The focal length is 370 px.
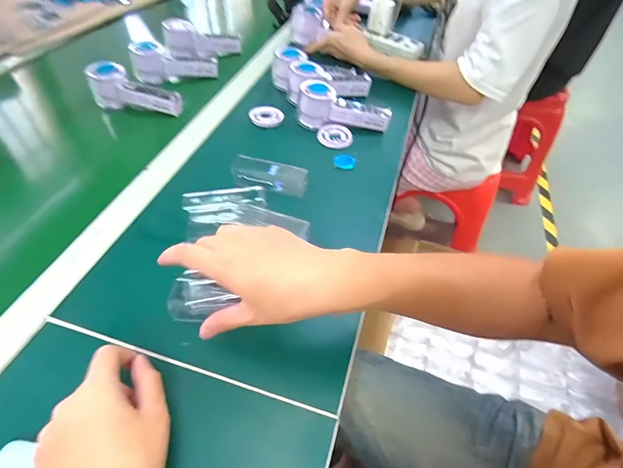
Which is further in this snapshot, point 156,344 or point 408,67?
point 408,67

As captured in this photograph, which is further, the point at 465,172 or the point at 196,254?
the point at 465,172

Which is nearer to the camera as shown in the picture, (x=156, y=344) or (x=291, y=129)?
(x=156, y=344)

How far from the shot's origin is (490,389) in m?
0.81

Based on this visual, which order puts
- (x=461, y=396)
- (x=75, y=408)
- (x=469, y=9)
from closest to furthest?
(x=75, y=408), (x=461, y=396), (x=469, y=9)

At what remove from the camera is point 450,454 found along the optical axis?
0.45m

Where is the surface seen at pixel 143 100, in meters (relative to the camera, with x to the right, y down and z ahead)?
(-0.276, -0.220, 0.611)

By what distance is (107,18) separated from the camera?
0.89m

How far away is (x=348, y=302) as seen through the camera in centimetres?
28.9

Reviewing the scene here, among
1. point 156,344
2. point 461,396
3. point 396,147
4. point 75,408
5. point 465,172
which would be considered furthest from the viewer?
point 465,172

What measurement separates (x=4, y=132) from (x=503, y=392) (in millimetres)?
2324

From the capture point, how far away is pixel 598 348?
0.29 m

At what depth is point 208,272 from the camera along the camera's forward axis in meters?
0.30

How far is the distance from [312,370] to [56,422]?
215 millimetres

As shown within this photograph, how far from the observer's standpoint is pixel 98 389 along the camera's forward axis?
267 mm

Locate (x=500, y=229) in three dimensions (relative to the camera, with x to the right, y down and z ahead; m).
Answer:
(0.870, -0.021, 1.708)

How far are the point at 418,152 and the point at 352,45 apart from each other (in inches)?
11.88

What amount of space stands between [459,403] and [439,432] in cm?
4.9

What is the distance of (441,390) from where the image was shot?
505 millimetres

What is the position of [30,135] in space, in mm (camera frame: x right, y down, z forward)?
(-1436, -503, 1899)

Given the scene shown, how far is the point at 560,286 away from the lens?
0.32 metres

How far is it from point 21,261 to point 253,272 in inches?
51.99

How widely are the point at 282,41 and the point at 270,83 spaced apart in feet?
0.54
